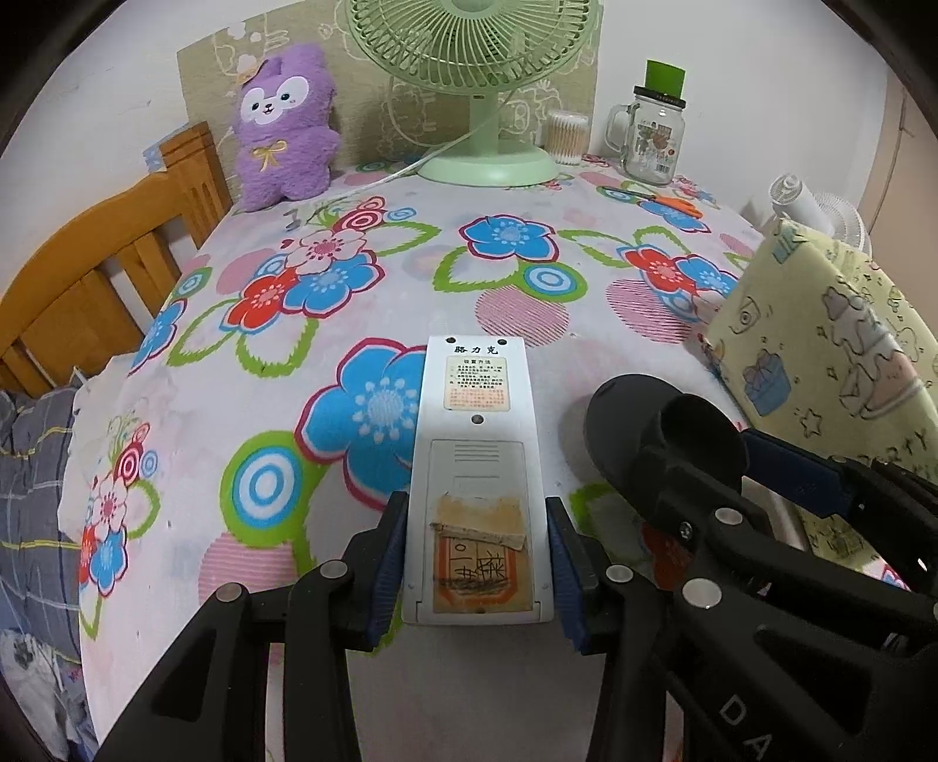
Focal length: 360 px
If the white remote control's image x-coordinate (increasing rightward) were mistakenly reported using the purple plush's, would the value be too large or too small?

Too small

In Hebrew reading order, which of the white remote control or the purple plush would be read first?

The white remote control

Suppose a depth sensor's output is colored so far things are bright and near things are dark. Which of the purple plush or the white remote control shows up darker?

The white remote control

